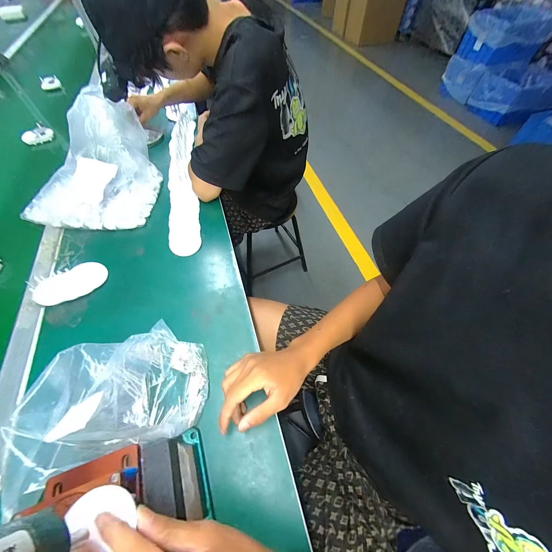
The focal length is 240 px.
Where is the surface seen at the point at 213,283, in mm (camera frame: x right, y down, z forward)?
(-121, 15, 457)

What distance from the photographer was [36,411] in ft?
0.919

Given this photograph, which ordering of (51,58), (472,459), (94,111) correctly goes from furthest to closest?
(51,58), (94,111), (472,459)

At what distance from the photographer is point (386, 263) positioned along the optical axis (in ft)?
1.169

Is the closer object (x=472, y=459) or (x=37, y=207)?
(x=472, y=459)

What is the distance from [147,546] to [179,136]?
0.800 meters

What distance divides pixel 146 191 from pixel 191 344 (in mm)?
406

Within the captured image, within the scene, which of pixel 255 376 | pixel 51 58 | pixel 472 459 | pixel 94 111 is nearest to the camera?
pixel 472 459

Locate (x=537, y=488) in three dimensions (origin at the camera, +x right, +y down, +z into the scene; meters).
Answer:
(0.177, 0.144, 0.161)

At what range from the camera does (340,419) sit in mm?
461

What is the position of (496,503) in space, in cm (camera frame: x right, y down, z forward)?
(17.3, 17.9, 18.6)

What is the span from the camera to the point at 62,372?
0.328 meters

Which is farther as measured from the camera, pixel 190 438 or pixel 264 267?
pixel 264 267

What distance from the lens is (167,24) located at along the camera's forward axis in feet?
1.456

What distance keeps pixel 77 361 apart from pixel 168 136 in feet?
2.317

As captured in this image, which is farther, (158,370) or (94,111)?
(94,111)

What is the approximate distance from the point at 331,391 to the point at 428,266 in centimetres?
34.9

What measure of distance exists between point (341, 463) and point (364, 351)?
0.761 ft

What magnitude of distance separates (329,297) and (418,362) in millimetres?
1103

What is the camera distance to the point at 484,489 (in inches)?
7.63

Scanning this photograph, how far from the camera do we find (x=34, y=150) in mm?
707

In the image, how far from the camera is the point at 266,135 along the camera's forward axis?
1.951 feet

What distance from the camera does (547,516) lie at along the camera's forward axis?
0.158m
